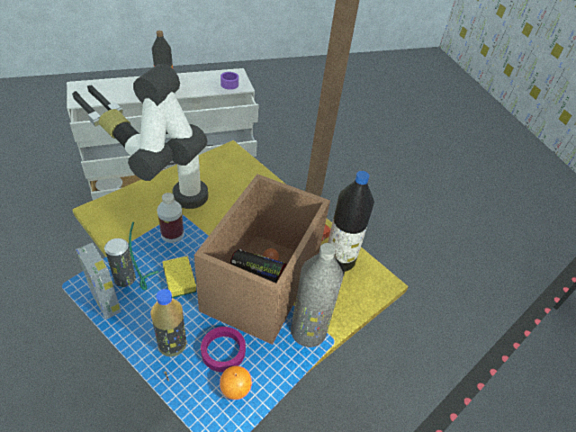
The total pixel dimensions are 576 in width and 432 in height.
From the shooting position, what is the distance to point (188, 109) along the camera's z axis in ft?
8.015

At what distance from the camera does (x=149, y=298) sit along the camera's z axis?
1.166 meters

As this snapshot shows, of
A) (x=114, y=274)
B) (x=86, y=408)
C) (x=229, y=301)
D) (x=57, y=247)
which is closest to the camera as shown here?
(x=229, y=301)

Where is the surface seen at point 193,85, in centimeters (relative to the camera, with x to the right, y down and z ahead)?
(-48.7, -67.1, 240.7)

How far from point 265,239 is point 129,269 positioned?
0.379 meters

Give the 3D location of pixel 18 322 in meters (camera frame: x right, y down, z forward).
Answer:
(-1.160, 0.459, 2.021)

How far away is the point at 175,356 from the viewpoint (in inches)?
41.98

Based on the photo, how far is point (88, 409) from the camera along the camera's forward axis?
179.9 centimetres

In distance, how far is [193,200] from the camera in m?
1.369

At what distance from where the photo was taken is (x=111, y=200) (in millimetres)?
1387

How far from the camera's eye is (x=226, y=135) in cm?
268.5

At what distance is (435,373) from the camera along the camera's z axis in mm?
2030

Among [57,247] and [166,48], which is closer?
[166,48]

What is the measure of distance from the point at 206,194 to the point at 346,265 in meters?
0.464

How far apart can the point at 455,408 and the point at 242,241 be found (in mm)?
814

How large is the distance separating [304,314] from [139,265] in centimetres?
48.4
